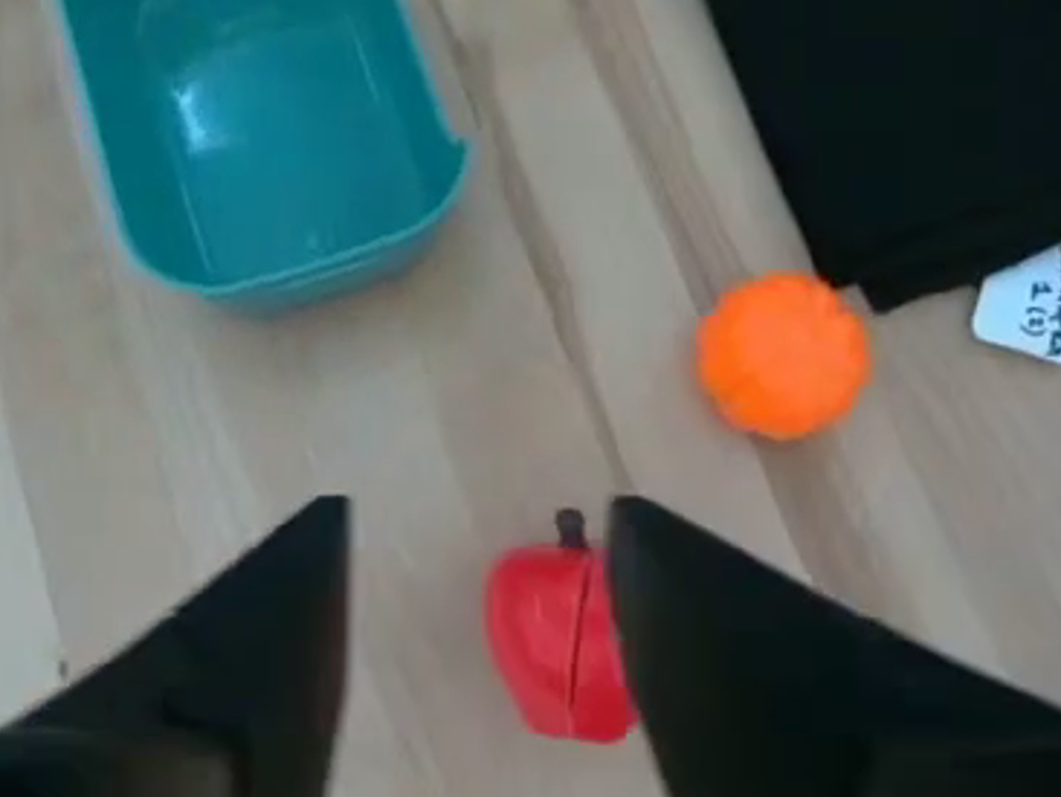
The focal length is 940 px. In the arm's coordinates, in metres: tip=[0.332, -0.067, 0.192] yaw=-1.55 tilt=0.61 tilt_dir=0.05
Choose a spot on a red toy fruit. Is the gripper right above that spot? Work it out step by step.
Red toy fruit: at (552, 636)
Spot straight below the gripper: (449, 605)
Gap right in the image ~ 0.027 m
Gap up in the image ~ -0.010 m
Image right, in the arm's axes = (cos(yaw), sin(yaw)) = (cos(-1.55), sin(-1.55)) = (0.021, -1.000)
Image up, in the arm's axes = (-sin(yaw), cos(yaw)) = (1.000, 0.021)
Move = gap right * image right + gap up * image up = 0.027 * (0.021, -1.000) + (-0.010) * (1.000, 0.021) = (-0.009, -0.027) m
New position = tip + move = (0.332, -0.067) + (-0.009, -0.027) = (0.323, -0.094) m
Distance to move = sqrt((-0.009)**2 + (-0.027)**2) = 0.028 m
Lined up (within 0.02 m)? 0.028 >= 0.02, so no
